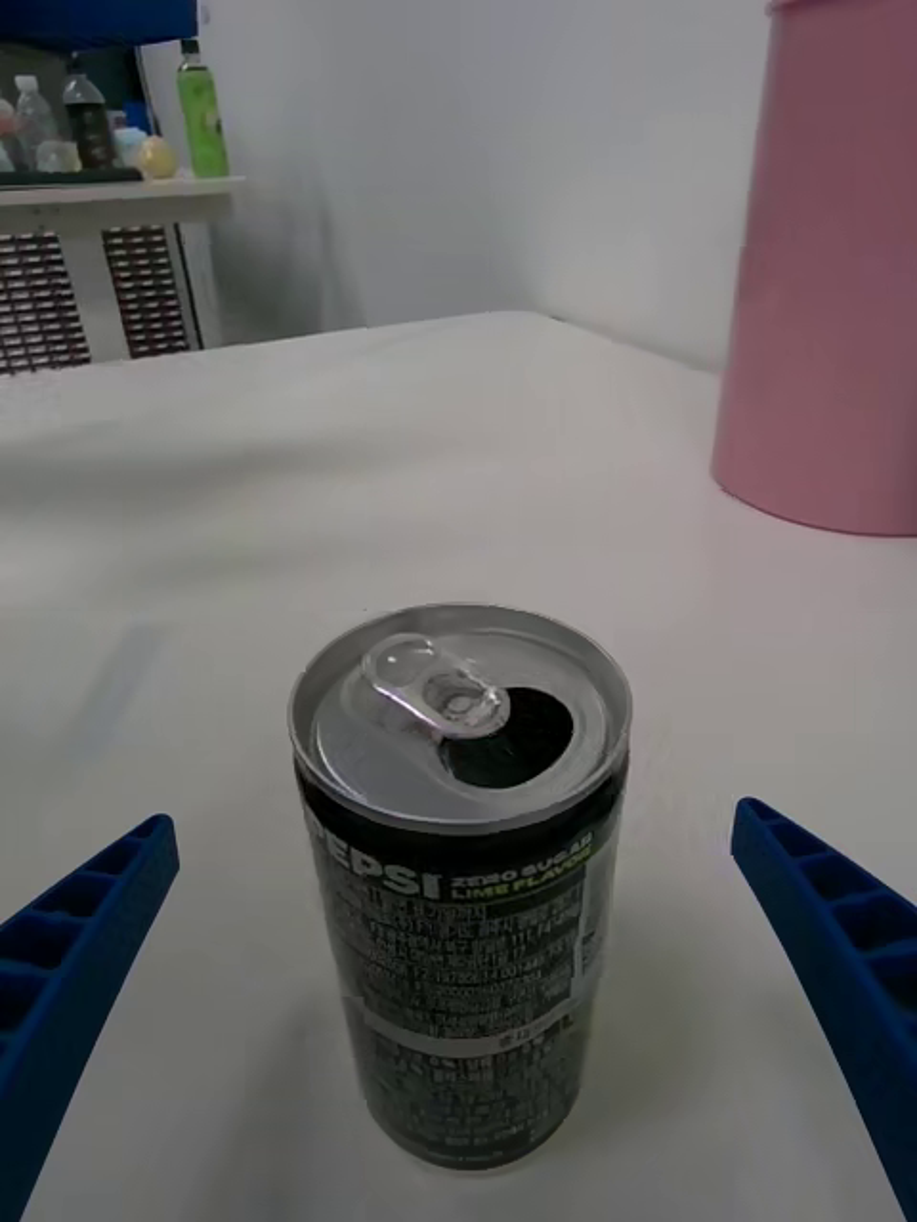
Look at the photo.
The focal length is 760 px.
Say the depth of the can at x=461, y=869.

0.097m.

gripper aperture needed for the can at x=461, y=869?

0.046m.

